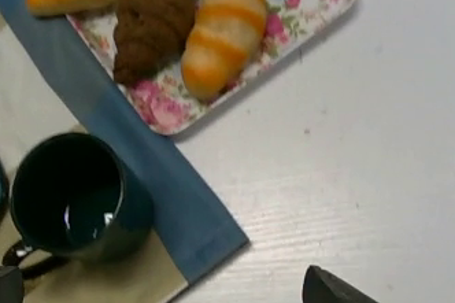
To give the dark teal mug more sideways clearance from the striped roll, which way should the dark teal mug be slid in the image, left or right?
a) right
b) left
b) left
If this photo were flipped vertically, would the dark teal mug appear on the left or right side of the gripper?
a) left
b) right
a) left
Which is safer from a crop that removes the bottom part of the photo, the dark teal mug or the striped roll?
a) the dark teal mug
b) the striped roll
b) the striped roll
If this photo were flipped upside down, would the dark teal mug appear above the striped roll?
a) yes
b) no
a) yes
